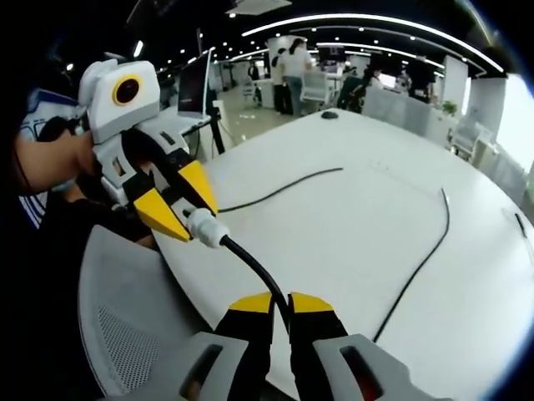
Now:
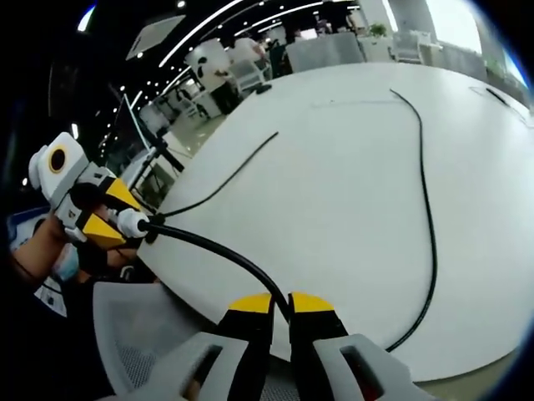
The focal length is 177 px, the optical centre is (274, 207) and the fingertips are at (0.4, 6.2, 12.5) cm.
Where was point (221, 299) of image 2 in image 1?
[222, 298]
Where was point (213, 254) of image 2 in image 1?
[237, 258]
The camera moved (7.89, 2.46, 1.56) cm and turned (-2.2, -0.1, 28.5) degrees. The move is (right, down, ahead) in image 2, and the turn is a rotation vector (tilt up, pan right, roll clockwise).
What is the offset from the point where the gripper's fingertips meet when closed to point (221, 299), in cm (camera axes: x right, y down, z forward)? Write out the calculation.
Match in image 1: (222, 298)
Lens distortion: too large to triangulate
Depth by eye ~ 23.6 cm
Right of the camera ~ -8.2 cm
Down from the camera ~ 14.0 cm
Offset = (right, down, depth) - fingertips = (-8.2, 14.0, 23.6) - (0.4, 6.2, 12.5) = (-8.6, 7.8, 11.1) cm
Between the fingers? no
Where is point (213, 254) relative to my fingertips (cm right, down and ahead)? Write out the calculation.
Match in image 1: (237, 258)
Lens distortion: too large to triangulate
Depth by eye ~ 29.5 cm
Right of the camera ~ -11.0 cm
Down from the camera ~ 8.3 cm
Offset = (right, down, depth) - fingertips = (-11.0, 8.3, 29.5) - (0.4, 6.2, 12.5) = (-11.4, 2.1, 17.0) cm
Between the fingers? no
